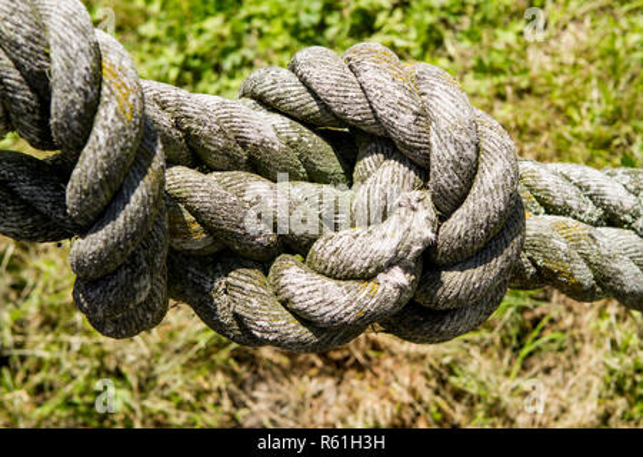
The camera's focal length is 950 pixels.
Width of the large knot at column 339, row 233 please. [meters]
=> about 0.20 m
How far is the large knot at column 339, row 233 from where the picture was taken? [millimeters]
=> about 530 mm
